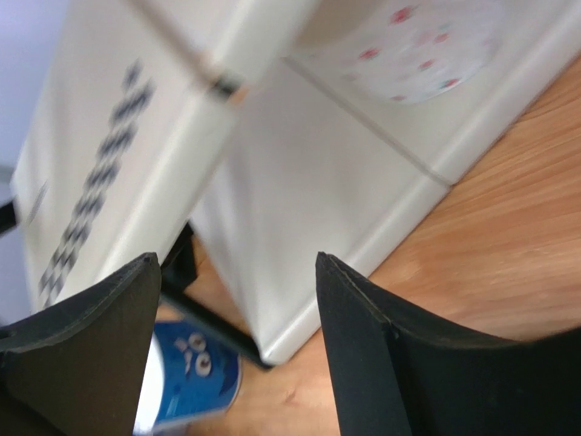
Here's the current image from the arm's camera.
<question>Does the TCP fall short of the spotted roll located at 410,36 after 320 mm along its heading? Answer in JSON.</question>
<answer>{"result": false}</answer>
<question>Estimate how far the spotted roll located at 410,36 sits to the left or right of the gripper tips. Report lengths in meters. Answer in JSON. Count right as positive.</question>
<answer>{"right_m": 0.115}</answer>
